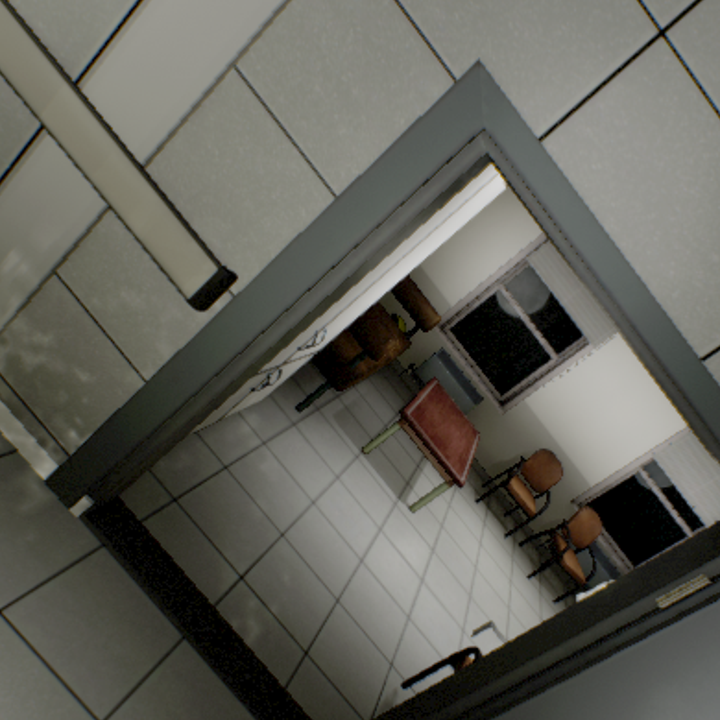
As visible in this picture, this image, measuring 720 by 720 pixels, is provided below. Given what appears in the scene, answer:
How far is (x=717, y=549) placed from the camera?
5.92 ft

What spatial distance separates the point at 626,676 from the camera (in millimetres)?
1780

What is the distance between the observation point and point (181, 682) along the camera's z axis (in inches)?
88.4

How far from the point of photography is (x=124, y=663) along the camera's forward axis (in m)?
2.14

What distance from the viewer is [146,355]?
225 centimetres

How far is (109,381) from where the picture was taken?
232 centimetres

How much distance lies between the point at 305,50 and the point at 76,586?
6.58 feet

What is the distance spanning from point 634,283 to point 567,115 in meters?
0.52

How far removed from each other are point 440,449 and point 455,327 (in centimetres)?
255

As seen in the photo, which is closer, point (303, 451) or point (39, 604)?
point (39, 604)

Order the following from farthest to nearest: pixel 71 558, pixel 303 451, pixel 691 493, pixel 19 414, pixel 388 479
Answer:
pixel 691 493 > pixel 388 479 > pixel 303 451 > pixel 19 414 > pixel 71 558

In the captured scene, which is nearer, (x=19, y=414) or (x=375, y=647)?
(x=19, y=414)

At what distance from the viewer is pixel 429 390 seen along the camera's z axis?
5.69 m

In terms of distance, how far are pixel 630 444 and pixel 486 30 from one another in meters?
5.79

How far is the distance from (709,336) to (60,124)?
2.18 meters

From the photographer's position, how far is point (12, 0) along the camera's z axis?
2.18 meters

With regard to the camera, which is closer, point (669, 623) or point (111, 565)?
point (669, 623)

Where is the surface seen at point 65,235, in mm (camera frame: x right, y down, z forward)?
(-1012, -415, 2237)

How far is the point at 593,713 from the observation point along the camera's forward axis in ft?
5.95

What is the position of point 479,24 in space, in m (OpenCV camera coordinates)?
(0.35, -0.94, 1.79)

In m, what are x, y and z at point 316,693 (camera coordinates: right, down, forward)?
(-0.21, 1.62, 2.71)

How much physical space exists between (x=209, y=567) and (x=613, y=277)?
2172mm

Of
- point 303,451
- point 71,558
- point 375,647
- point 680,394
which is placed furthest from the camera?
point 303,451
